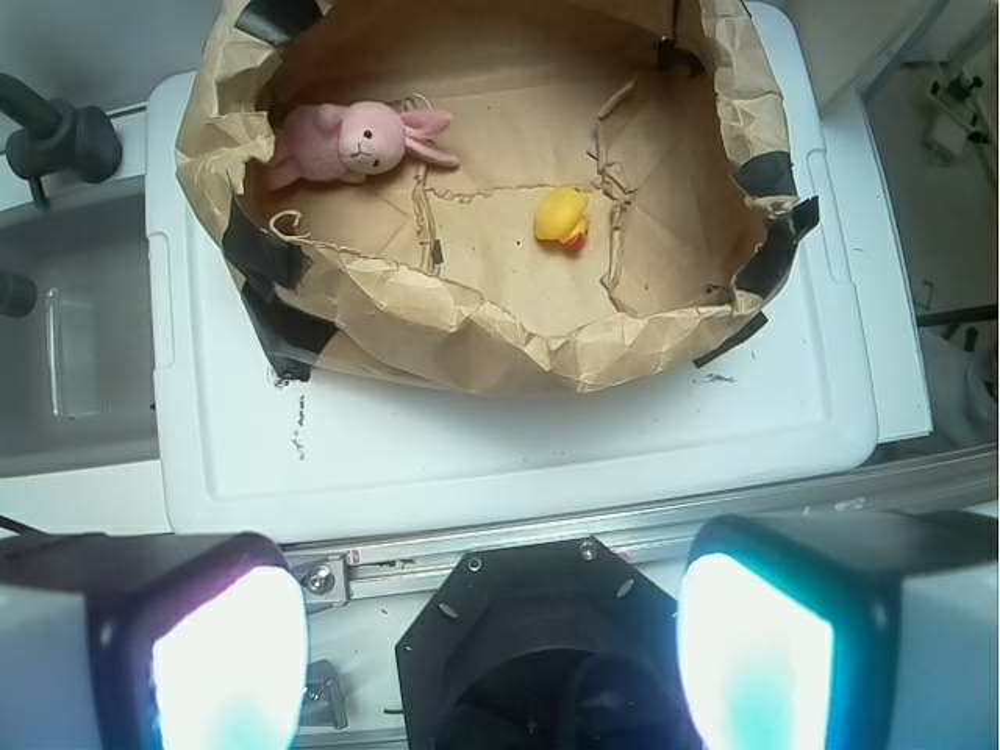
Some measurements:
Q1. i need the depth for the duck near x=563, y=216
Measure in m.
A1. 0.278 m

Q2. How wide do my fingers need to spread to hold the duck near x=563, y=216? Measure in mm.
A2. 29 mm

